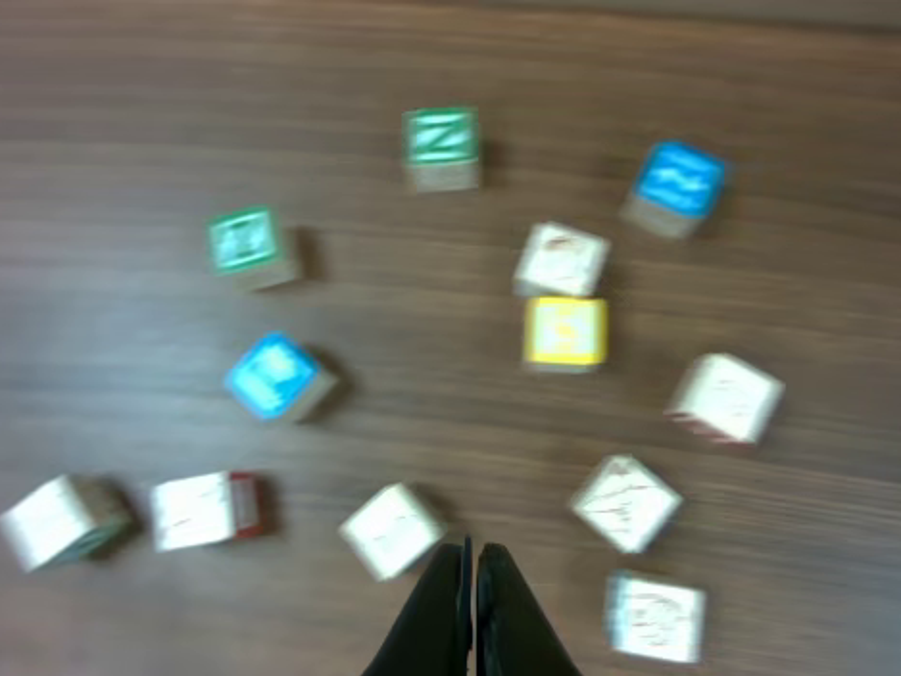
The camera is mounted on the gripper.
(1) Does a 5 cm opening suffice to grasp the plain white cube at (625,502) across its width?
Solution: yes
(2) Can you tell whether the green cube at (442,127) is broader than 2 cm?
Solution: yes
(3) Depth to the plain white cube at (625,502), please. Use centimetres.
Solution: The camera is separated from the plain white cube at (625,502) by 26.5 cm.
